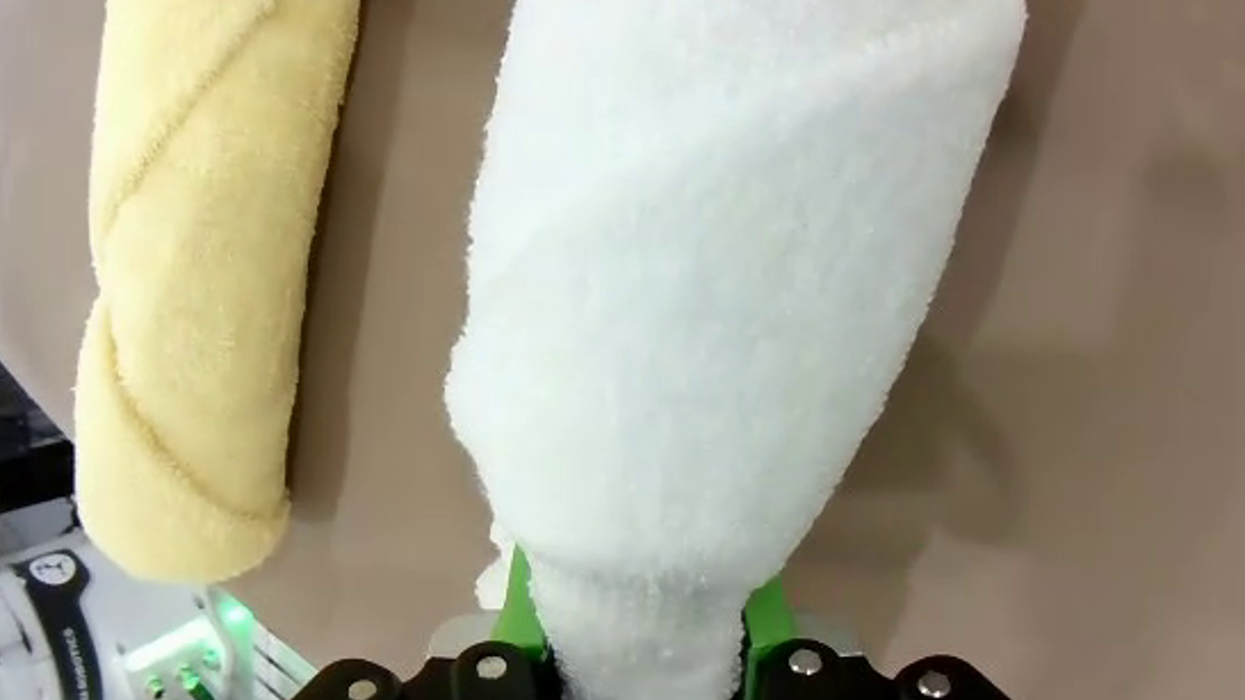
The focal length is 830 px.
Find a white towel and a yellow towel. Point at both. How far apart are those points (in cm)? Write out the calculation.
White towel: pixel (730, 247), depth ≈ 10.4 cm
Yellow towel: pixel (217, 201), depth ≈ 19.7 cm
Offset in the image plane ≈ 13.2 cm
Depth offset = 19.7 − 10.4 = 9.3 cm
Distance = √(offset in the image plane² + depth offset²) = √(13.2² + 9.3²) = 16.1 cm
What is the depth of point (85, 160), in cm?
34.1
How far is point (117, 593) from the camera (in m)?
0.487
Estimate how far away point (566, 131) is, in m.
0.108
